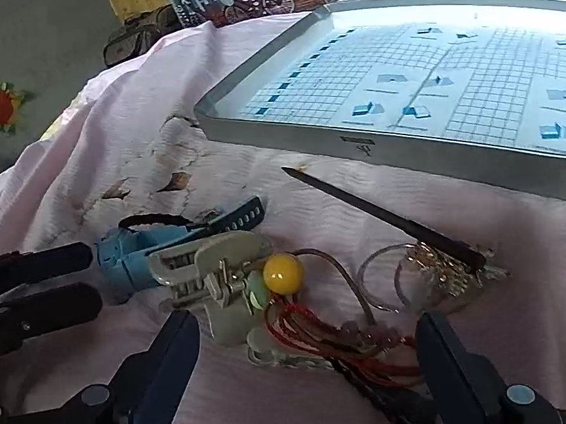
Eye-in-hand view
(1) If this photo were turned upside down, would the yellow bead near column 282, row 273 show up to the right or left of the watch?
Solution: left
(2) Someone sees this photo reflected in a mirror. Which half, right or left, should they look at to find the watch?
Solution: right
